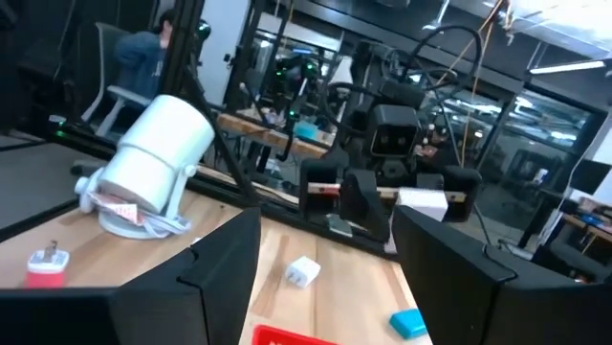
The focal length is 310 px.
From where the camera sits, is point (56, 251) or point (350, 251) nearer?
point (56, 251)

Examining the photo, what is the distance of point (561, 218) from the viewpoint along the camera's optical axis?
329.1 centimetres

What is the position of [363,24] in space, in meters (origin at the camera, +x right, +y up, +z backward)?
(0.735, 1.802, -3.869)

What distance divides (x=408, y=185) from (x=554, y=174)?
4.903 m

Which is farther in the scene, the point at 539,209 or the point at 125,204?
the point at 539,209

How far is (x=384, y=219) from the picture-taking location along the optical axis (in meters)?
0.271

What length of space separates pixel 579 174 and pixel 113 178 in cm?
441.6

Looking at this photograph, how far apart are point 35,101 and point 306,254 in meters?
0.632

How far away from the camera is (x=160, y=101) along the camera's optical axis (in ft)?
1.482

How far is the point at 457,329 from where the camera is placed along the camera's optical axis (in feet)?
0.233

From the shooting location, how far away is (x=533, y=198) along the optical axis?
13.604ft

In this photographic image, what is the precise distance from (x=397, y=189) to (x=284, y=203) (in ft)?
1.362

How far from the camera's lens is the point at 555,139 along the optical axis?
402.3 cm

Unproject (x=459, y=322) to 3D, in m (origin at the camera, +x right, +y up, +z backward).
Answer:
(0.035, -0.035, -0.070)

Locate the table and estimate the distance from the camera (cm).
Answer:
(330,273), 53.1 cm

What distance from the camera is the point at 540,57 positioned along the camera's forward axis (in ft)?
12.662

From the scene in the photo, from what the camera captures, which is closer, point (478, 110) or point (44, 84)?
point (44, 84)

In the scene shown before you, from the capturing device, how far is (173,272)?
64 millimetres
